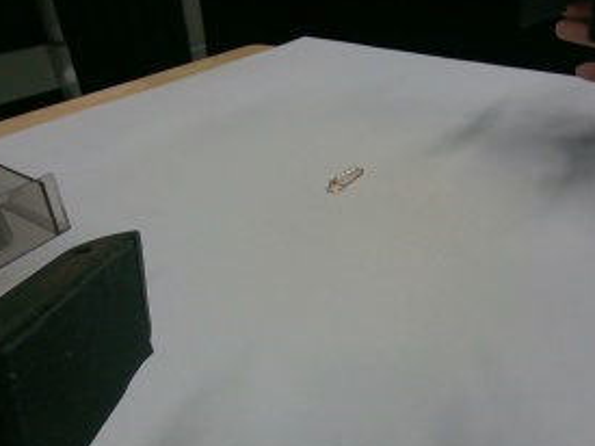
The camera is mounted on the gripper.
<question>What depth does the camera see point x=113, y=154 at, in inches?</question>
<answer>15</answer>
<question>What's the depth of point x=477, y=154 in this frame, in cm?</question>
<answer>36</answer>
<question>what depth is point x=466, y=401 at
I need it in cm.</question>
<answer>18</answer>
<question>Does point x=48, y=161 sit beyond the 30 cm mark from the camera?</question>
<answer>Yes.</answer>
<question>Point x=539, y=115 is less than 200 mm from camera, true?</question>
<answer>No.</answer>
